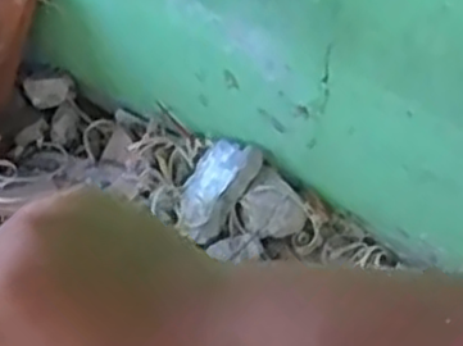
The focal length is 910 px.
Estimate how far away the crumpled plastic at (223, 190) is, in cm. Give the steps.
Edges: (250, 144), (191, 239)
Real size ≈ 11.7 cm
Apparent size = √((250 − 191)² + (239 − 144)²) = 112 px
Distance from the camera = focal length × real size ÷ apparent size = 910 × 11.7 ÷ 112 = 95.1 cm
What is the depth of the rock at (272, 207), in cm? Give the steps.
Edges: (247, 189), (302, 229)
Real size ≈ 7.0 cm
Apparent size = √((302 − 247)² + (229 − 189)²) = 68 px
Distance from the camera = focal length × real size ÷ apparent size = 910 × 7.0 ÷ 68 = 93.7 cm
